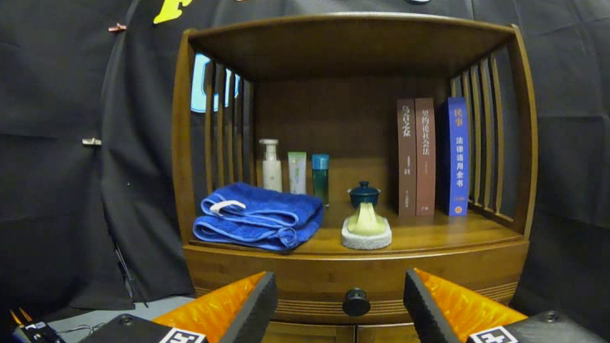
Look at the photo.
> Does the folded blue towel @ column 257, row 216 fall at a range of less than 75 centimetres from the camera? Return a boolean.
true
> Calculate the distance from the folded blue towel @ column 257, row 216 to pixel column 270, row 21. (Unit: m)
approx. 0.338 metres
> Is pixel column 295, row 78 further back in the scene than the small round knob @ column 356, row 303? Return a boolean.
true
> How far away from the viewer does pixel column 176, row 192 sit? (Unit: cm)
approx. 38.2 centimetres
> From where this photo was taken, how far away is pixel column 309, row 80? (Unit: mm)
approx. 680 millimetres
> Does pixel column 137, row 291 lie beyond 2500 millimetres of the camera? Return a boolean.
false
